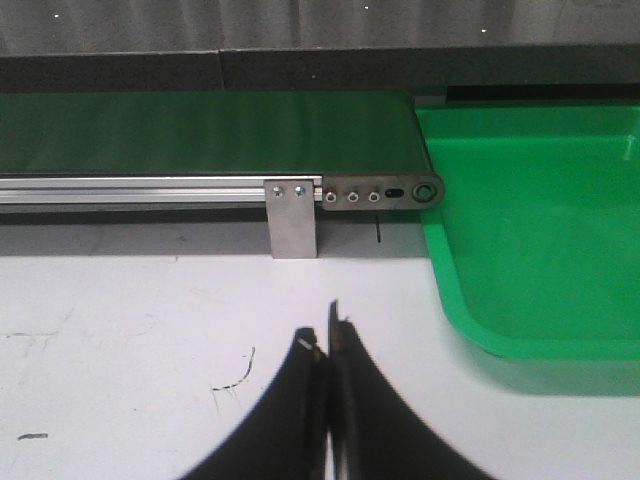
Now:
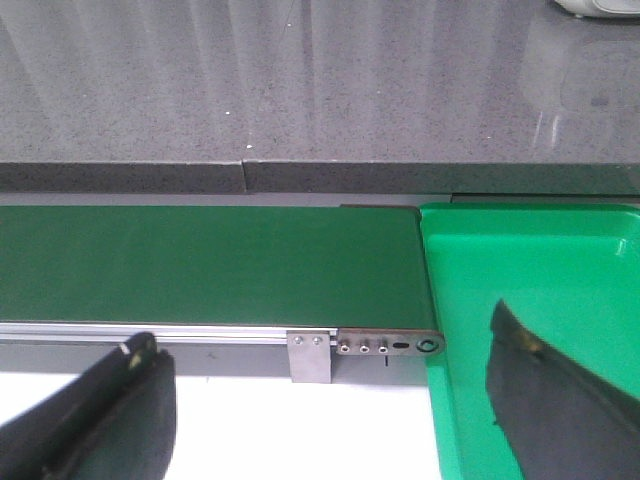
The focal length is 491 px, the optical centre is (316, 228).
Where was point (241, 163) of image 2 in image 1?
[218, 52]
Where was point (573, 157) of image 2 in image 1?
[574, 40]
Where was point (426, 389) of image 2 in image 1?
[426, 260]
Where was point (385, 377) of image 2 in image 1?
[378, 252]
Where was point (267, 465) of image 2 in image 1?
[242, 328]
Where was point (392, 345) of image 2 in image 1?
[384, 193]
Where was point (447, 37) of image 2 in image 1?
out of view
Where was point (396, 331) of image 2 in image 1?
[388, 174]
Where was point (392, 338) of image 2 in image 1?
[384, 182]
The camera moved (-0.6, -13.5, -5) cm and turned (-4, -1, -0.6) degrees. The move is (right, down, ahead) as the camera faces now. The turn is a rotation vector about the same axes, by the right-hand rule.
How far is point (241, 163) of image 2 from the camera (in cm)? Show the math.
Match in image 1: (218, 52)
Lens distortion: small
Corrected for the turn = (218, 52) rotated by (4, 1, 0.6) degrees = (226, 12)
Shift in y = 12 - 163 = -151 px
Pixels from centre = 12 - 228 = -216 px
Depth = (focal length × move down - pixels from centre × move ahead) / shift = (491 × (-13.5) - (-216) × (-5)) / (-151) = (-6628.5 - 1080) / (-151) = -7708.5 / (-151) = 51.0 cm
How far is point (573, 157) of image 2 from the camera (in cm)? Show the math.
Match in image 1: (574, 40)
Lens distortion: small
Corrected for the turn = (574, 40) rotated by (4, 1, 0.6) degrees = (595, 0)
Shift in y = 0 - 157 = -157 px
Pixels from centre = 0 - 228 = -228 px
Depth = (focal length × move down - pixels from centre × move ahead) / shift = (491 × (-13.5) - (-228) × (-5)) / (-157) = (-6628.5 - 1140) / (-157) = -7768.5 / (-157) = 49.5 cm
